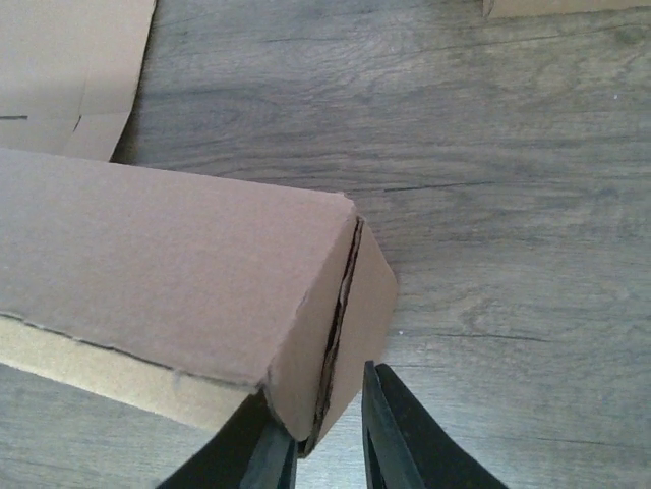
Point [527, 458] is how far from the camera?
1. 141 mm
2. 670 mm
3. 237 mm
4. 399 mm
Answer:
3
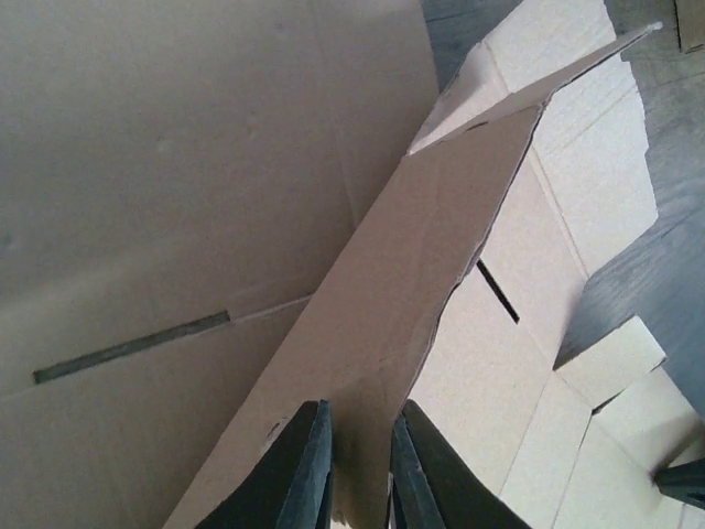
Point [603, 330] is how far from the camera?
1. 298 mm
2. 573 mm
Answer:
1
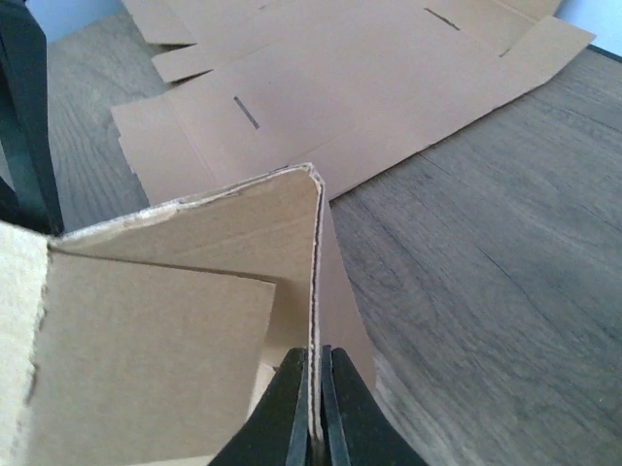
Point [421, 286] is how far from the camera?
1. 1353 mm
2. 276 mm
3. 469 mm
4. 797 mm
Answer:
2
